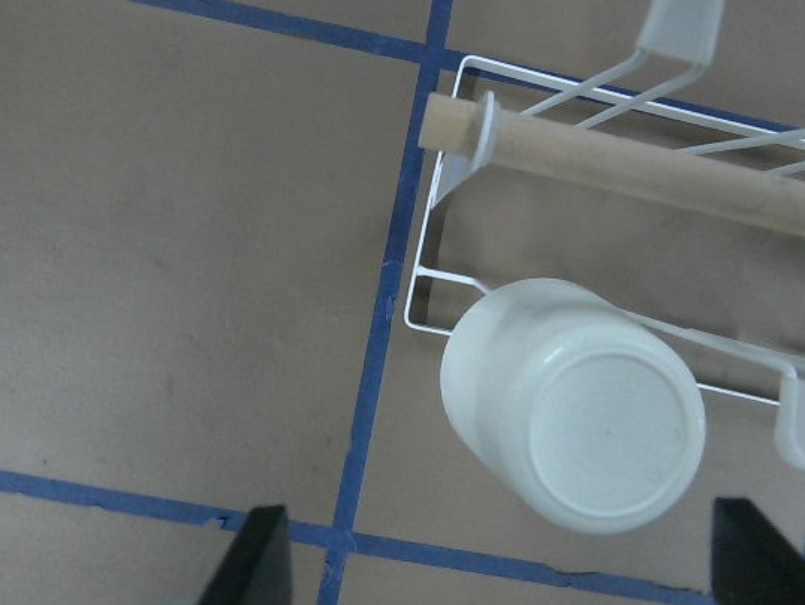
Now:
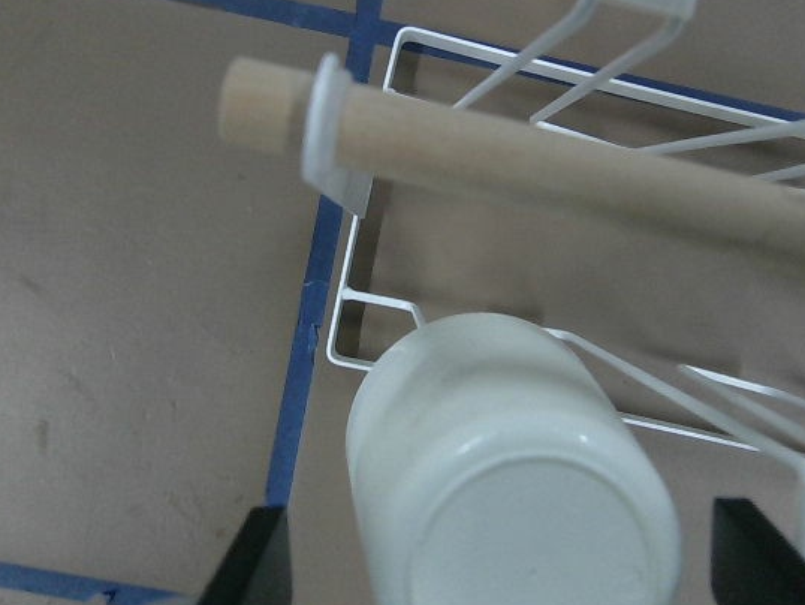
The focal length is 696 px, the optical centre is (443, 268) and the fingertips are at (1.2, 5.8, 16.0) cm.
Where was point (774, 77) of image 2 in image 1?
[764, 96]
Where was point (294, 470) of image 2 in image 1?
[374, 416]
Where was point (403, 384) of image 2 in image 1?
[500, 320]
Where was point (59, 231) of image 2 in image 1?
[183, 219]
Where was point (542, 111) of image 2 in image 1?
[585, 122]
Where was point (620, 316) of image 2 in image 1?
[640, 289]
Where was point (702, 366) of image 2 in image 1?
[705, 330]
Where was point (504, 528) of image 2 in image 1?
[589, 402]
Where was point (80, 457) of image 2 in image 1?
[199, 405]
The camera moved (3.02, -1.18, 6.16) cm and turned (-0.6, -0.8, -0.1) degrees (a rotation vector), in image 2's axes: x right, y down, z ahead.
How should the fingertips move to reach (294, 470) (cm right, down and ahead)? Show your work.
Same point in image 1: (374, 416)
Lens distortion: small
Without the rotation = (374, 416) rotated by (0.6, 0.8, 0.1) degrees = (384, 408)
Disparity in x = 384 − 294 = 90 px
Pixels from centre = 384 − 443 = -59 px
Depth = (focal length × move right − pixels from centre × move ahead) / disparity = (696 × 3.02 − (-59) × 6.16) / 90 = (2101.92 − (-363.44)) / 90 = 2465.36 / 90 = 27.4 cm
Right of the camera = (x − centre x) × depth / focal length = (294 − 443) × 27.4 / 696 = -5.9 cm
Down from the camera = (y − centre y) × depth / focal length = (470 − 268) × 27.4 / 696 = 8.0 cm
Offset = (right, down, depth) − fingertips = (-5.9, 8.0, 27.4) − (1.2, 5.8, 16.0) = (-7.1, 2.2, 11.4) cm
Would the fingertips close on that exact spot? no
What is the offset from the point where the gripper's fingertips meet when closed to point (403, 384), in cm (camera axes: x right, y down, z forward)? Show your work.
Same point in image 1: (500, 320)
Lens distortion: small
Without the rotation = (500, 320) rotated by (0.6, 0.8, 0.1) degrees = (510, 313)
Disparity in x = 510 − 403 = 107 px
Pixels from centre = 510 − 443 = 67 px
Depth = (focal length × move right − pixels from centre × move ahead) / disparity = (696 × 3.02 − 67 × 6.16) / 107 = (2101.92 − 412.72) / 107 = 1689.2 / 107 = 15.8 cm
Right of the camera = (x − centre x) × depth / focal length = (403 − 443) × 15.8 / 696 = -0.9 cm
Down from the camera = (y − centre y) × depth / focal length = (384 − 268) × 15.8 / 696 = 2.6 cm
Offset = (right, down, depth) − fingertips = (-0.9, 2.6, 15.8) − (1.2, 5.8, 16.0) = (-2.1, -3.2, -0.2) cm
Would the fingertips close on that exact spot? no
